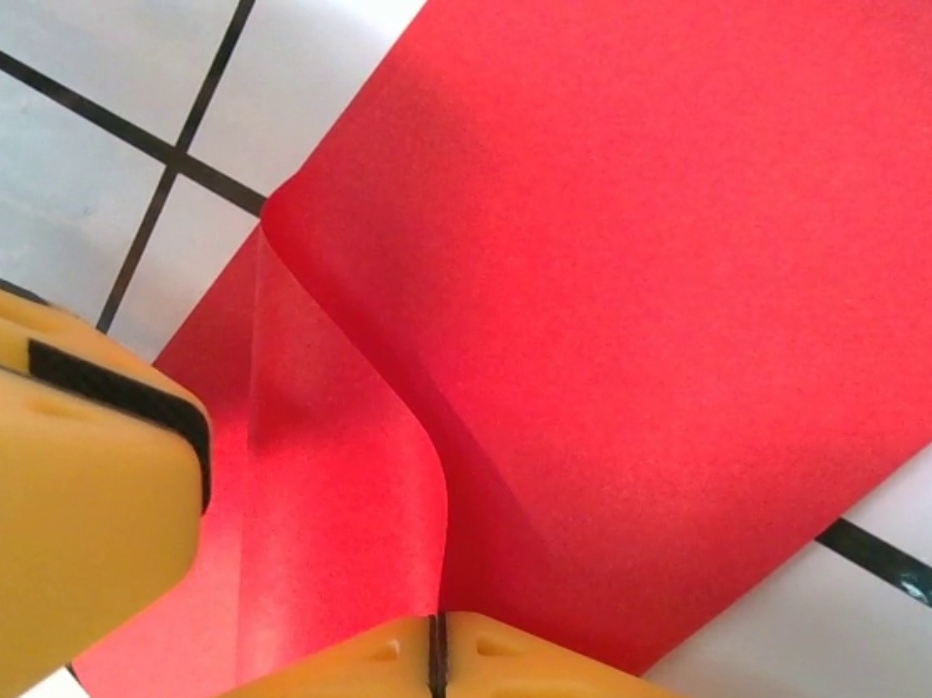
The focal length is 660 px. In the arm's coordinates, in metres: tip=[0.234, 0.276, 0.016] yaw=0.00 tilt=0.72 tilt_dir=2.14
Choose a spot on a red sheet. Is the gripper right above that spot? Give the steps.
Red sheet: pixel (610, 274)
Spot straight below the gripper: (456, 642)
Gap right in the picture: about 0.025 m
Gap up in the picture: about 0.052 m
Picture right, in the arm's axes = (cos(yaw), sin(yaw)) = (cos(0.00), sin(0.00)) = (1.000, 0.000)
Picture up, in the arm's axes = (-sin(yaw), cos(yaw)) = (0.000, 1.000)
Move = gap right * picture right + gap up * picture up = 0.025 * (1.000, 0.000) + 0.052 * (0.000, 1.000) = (0.025, 0.052) m
Target = tip + move = (0.234, 0.276) + (0.025, 0.052) = (0.259, 0.328) m
Length of the move = sqrt(0.025^2 + 0.052^2) = 0.058 m
Lined up (within 0.02 m)? 0.058 >= 0.02, so no
